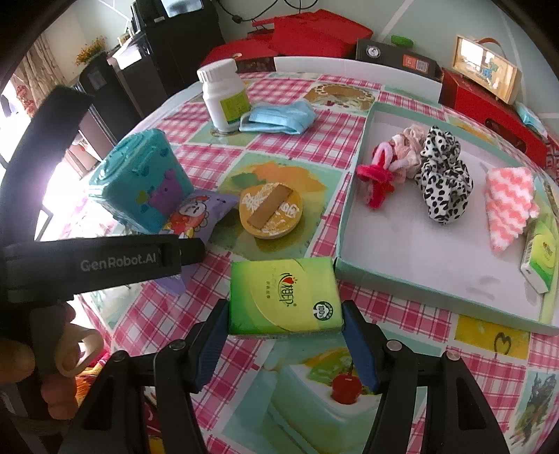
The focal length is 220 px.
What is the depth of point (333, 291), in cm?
11.5
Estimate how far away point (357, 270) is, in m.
0.120
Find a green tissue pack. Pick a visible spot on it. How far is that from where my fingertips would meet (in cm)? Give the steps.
Where the fingertips would meet: pixel (285, 305), depth ≈ 12.9 cm
Green tissue pack: pixel (276, 297), depth ≈ 11.5 cm
Forward = object depth − fingertip depth = 11.5 − 12.9 = -1.4 cm
Right of the fingertips ≈ -0.5 cm
Down from the fingertips ≈ -0.9 cm
Straight-line distance = √(forward² + right² + down²) = √((-1.4)² + (-0.5)² + (-0.9)²) = 1.7 cm
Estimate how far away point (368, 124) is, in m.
0.201
